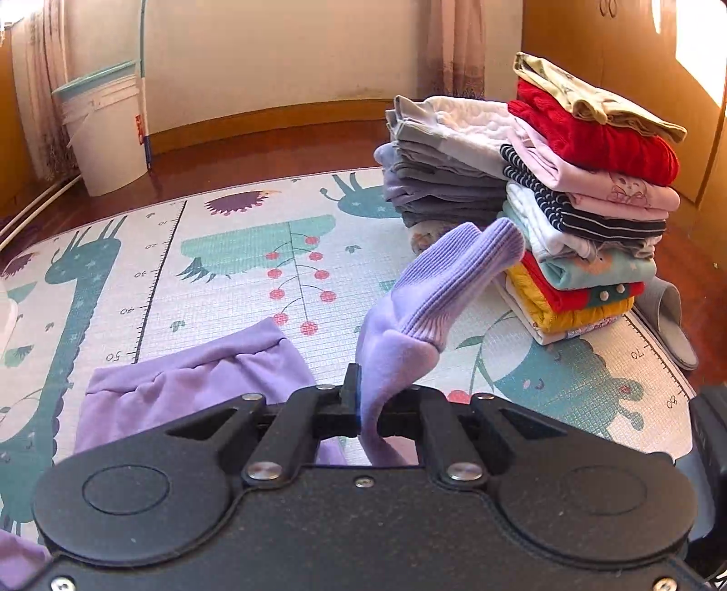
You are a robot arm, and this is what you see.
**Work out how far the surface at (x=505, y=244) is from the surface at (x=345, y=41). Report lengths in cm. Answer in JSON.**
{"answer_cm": 147.8}

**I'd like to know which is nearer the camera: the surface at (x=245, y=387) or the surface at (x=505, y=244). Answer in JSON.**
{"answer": "surface at (x=505, y=244)"}

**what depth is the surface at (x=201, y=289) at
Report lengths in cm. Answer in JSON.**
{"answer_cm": 50.7}

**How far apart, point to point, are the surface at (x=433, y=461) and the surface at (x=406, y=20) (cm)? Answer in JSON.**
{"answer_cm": 161.7}

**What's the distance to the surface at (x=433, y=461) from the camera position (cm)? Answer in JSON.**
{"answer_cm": 6.4}

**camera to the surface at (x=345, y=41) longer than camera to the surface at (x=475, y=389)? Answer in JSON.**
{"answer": true}

